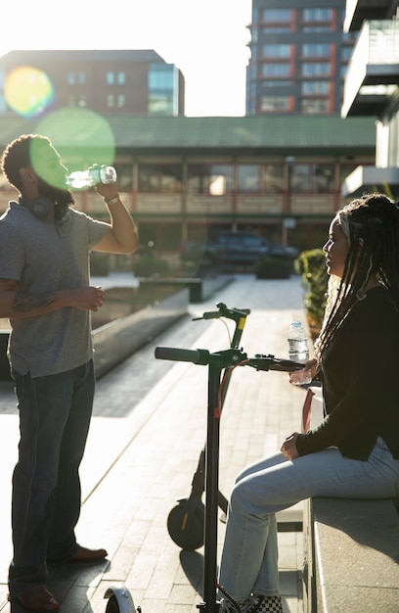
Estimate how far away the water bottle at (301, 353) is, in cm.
393.8
